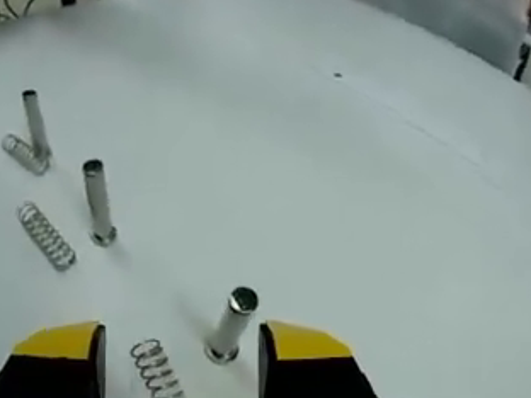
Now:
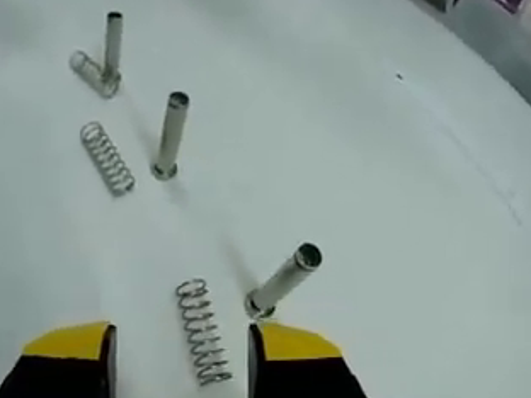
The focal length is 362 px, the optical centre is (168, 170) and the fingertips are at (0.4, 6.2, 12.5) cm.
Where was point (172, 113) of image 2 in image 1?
[91, 181]
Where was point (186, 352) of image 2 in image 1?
out of view
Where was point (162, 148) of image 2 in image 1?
[94, 216]
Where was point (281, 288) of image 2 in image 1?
[231, 332]
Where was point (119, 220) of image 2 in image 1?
[66, 293]
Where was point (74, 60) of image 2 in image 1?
[5, 143]
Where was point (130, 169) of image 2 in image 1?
[68, 242]
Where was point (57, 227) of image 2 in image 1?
[9, 311]
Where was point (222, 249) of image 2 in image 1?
[171, 302]
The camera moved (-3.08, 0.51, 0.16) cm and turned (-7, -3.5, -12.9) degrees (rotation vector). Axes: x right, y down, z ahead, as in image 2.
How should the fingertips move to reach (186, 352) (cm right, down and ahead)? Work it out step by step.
Match in image 1: out of view, so can't triangulate
Estimated depth ≈ 15.8 cm
Right of the camera ≈ 0.9 cm
Down from the camera ≈ 8.7 cm
From the fingertips = (right, down, depth) − fingertips = (0.9, 8.7, 15.8) − (0.4, 6.2, 12.5) = (0.5, 2.5, 3.3) cm
Is that point where the fingertips would close? no
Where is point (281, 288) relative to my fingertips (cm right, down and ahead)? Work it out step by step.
Match in image 1: (231, 332)
Lens distortion: too large to triangulate
Estimated depth ≈ 15.1 cm
Right of the camera ≈ 5.1 cm
Down from the camera ≈ 5.3 cm
From the fingertips = (right, down, depth) − fingertips = (5.1, 5.3, 15.1) − (0.4, 6.2, 12.5) = (4.7, -0.9, 2.6) cm
Is that point where the fingertips would close? no
